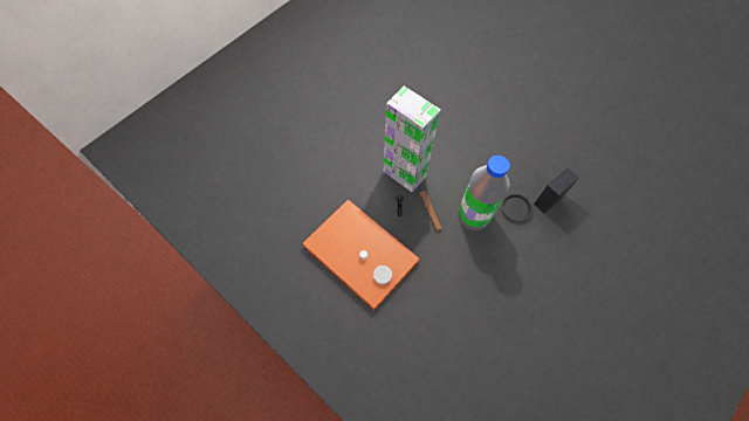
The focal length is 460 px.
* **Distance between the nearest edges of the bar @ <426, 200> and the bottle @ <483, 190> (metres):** 0.04
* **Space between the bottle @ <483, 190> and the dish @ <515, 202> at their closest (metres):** 0.02
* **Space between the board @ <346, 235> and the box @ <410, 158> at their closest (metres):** 0.09
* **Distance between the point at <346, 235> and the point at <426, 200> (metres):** 0.16
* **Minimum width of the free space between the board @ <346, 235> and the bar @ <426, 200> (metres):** 0.06
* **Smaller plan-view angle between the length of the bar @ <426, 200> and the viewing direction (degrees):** 20
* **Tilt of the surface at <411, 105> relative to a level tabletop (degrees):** 0
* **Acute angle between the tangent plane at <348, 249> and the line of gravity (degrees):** 90
